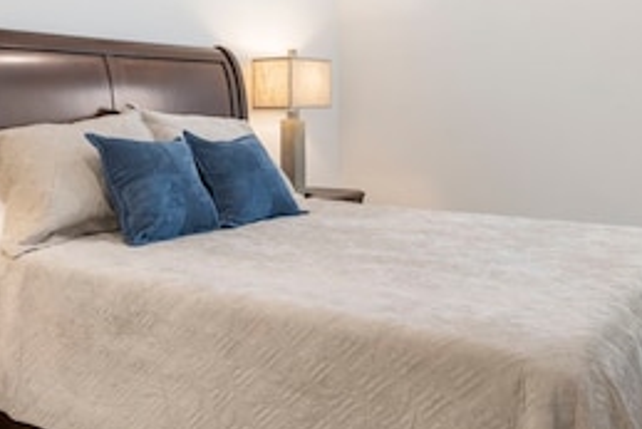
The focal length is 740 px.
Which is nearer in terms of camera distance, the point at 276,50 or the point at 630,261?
the point at 630,261

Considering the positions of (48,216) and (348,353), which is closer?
(348,353)

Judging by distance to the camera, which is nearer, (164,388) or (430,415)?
(430,415)

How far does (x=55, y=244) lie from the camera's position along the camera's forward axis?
2.43 metres

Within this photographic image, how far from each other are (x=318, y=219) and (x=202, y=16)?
150cm

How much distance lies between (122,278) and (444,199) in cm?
286

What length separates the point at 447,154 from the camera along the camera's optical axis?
456 centimetres

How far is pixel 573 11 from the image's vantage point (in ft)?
13.1

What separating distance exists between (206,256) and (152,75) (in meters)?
1.39

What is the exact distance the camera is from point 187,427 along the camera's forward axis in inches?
72.6

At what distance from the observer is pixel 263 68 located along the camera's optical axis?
408cm

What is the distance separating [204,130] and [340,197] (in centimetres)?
111

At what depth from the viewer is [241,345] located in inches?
69.9

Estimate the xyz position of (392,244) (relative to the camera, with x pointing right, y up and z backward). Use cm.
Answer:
(24, -9, -249)

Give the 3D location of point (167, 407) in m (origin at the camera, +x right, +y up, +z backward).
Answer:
(-0.37, -0.46, -1.89)

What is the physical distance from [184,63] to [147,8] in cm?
32

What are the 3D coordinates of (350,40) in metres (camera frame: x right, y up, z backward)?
(0.20, 1.17, -4.87)

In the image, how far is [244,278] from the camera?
2.00 meters

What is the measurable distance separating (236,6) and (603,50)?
2.03 m

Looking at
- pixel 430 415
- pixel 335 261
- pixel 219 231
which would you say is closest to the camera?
pixel 430 415

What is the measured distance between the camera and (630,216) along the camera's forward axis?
3.97 meters

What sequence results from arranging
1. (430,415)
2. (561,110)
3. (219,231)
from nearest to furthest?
(430,415) < (219,231) < (561,110)

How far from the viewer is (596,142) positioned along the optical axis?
403 cm
